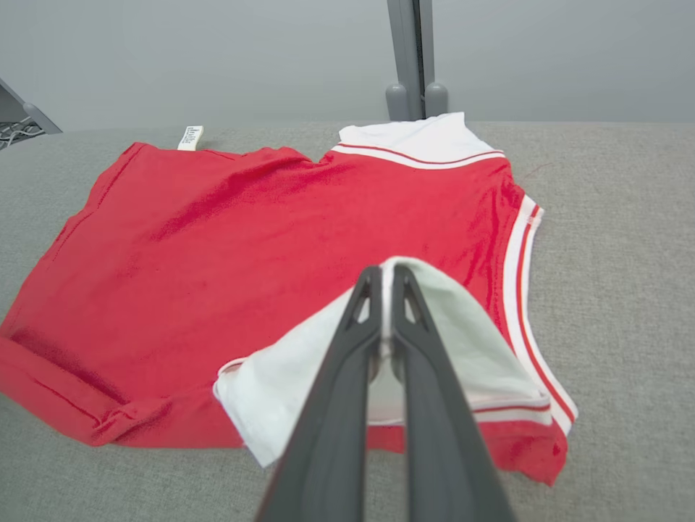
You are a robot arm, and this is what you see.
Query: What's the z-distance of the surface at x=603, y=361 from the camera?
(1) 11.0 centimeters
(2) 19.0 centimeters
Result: 2
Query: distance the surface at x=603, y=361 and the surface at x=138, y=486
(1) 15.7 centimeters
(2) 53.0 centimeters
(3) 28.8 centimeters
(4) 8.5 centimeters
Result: 3
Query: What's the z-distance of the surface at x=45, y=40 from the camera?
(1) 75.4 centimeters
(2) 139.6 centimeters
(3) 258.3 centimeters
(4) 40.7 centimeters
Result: 1
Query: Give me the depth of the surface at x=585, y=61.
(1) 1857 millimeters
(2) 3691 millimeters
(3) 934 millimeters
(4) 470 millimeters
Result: 4
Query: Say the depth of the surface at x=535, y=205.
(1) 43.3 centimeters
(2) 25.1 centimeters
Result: 2
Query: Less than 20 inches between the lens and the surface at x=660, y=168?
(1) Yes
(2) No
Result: 1
